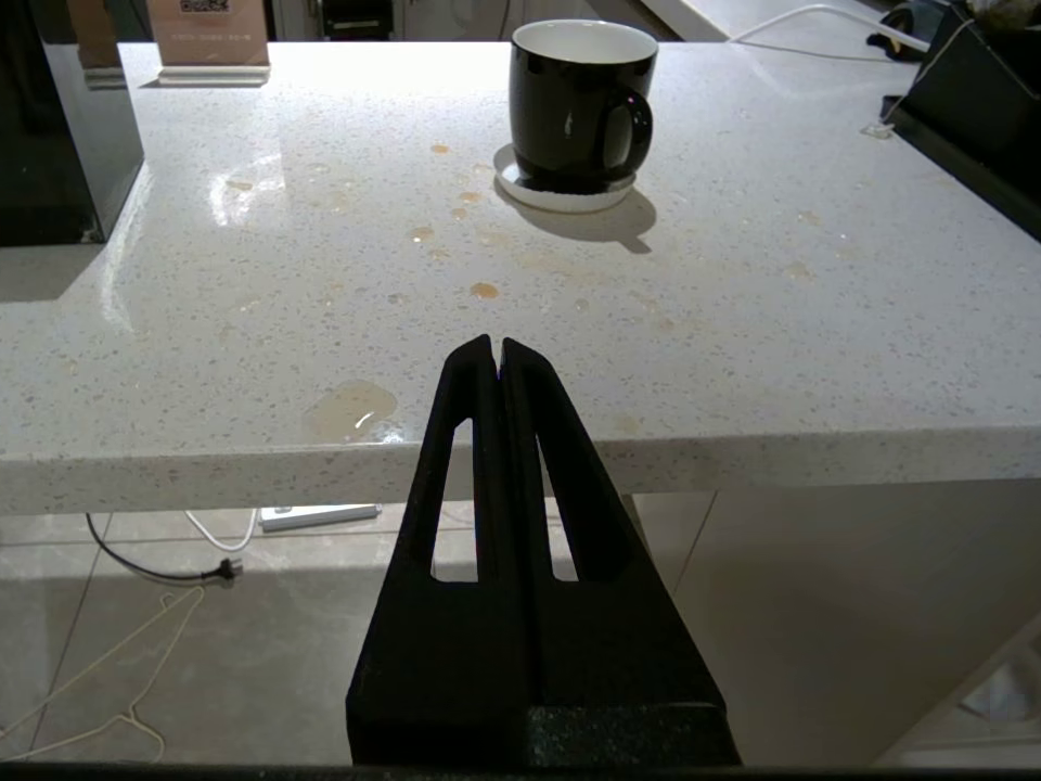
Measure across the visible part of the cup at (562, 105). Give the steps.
Real size ~ 9.0 cm
Edge pixels: (510, 103), (650, 110)
Apparent size = sqrt((650 - 510)**2 + (110 - 103)**2) = 140 px
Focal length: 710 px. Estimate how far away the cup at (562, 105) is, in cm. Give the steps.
Distance from the camera = focal length * real size / apparent size = 710 * 9.0 / 140 = 45.6 cm
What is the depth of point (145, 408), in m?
0.33
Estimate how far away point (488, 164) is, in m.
0.54
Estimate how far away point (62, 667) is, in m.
1.13
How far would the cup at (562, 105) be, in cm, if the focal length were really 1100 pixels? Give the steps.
Distance from the camera = focal length * real size / apparent size = 1100 * 9.0 / 140 = 70.7 cm
